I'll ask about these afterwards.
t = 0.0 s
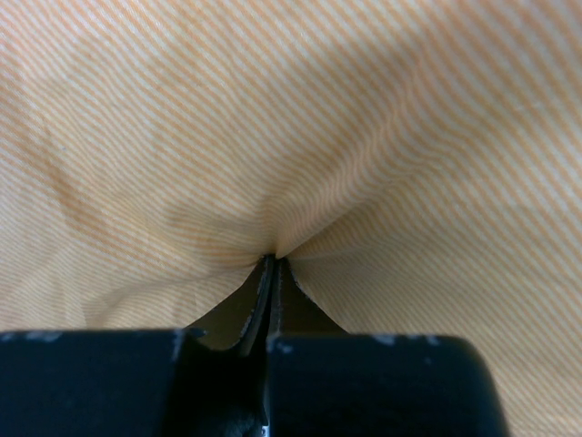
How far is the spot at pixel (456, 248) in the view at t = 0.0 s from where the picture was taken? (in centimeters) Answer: The camera is 11.6 cm from the spot at pixel (456, 248) in the view at t = 0.0 s.
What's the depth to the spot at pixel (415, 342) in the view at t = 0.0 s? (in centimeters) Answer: Close to 3.2 cm.
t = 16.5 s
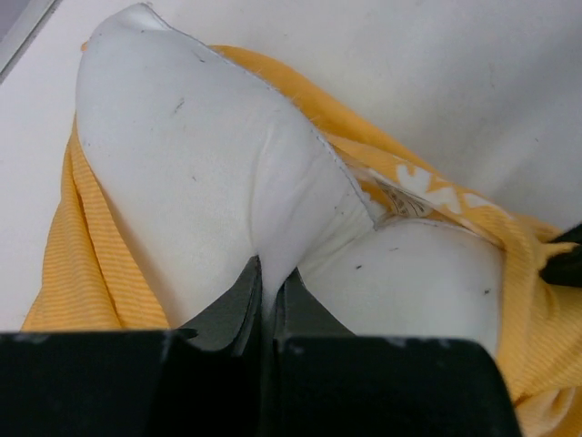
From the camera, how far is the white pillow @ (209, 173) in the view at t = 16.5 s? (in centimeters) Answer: About 15.7 cm.
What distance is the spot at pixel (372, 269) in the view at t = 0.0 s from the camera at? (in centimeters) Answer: Looks like 13.6 cm.
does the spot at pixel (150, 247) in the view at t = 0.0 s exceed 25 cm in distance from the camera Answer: nope
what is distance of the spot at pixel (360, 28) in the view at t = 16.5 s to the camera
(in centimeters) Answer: It's 34.7 cm away.
